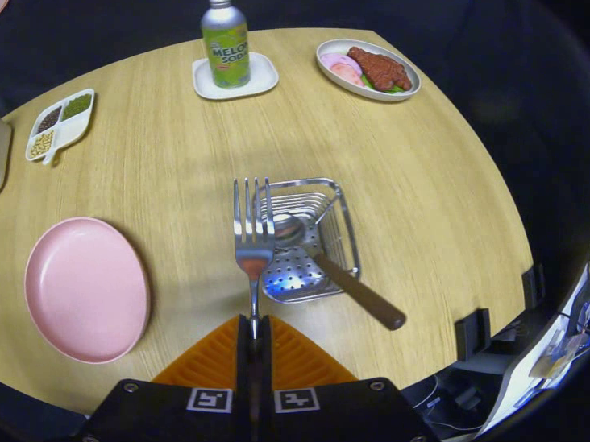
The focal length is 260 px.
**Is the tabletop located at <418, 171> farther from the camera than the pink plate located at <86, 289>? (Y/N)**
Y

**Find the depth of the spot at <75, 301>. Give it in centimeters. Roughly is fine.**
24 centimeters

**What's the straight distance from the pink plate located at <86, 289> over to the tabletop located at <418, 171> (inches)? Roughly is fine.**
19 inches

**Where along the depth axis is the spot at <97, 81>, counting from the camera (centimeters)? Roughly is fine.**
38 centimeters

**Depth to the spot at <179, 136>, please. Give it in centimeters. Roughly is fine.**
33 centimeters

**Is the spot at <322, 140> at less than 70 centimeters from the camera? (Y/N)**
Y

